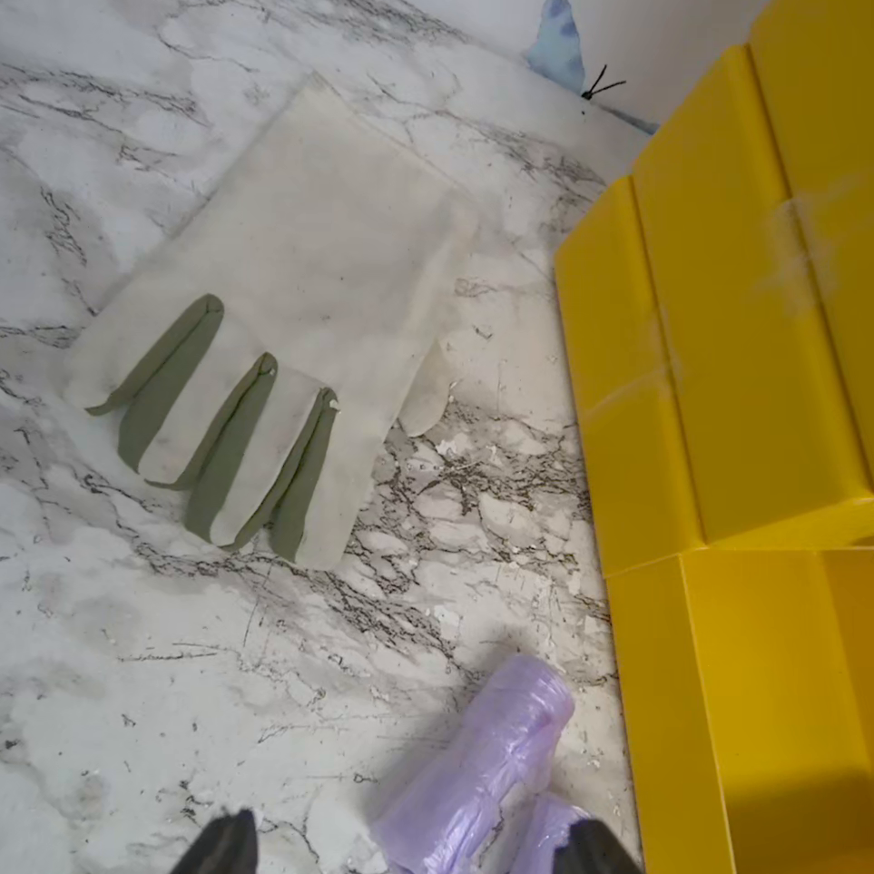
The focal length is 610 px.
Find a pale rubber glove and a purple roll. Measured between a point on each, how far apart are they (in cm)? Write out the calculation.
Pale rubber glove: at (261, 343), depth ≈ 30.6 cm
Purple roll: at (431, 828), depth ≈ 24.6 cm
Offset in the image plane ≈ 21.3 cm
Depth offset = 30.6 - 24.6 = 6.0 cm
Straight-line distance = √(offset in the image plane² + depth offset²) = √(21.3² + 6.0²) = 22.1 cm
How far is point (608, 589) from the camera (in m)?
0.339
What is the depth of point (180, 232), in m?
0.317
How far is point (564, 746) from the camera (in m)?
0.312
